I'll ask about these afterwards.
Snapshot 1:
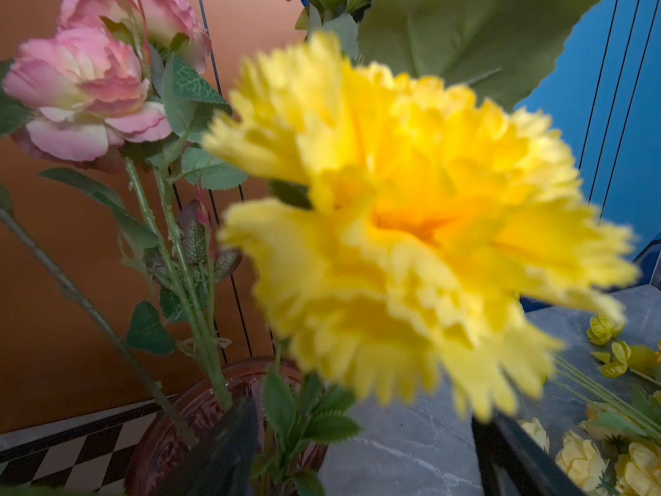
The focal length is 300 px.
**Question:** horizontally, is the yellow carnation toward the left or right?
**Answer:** right

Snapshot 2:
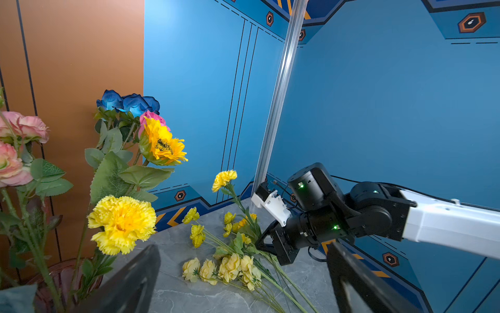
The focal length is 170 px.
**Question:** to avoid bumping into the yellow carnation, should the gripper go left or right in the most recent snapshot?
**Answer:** right

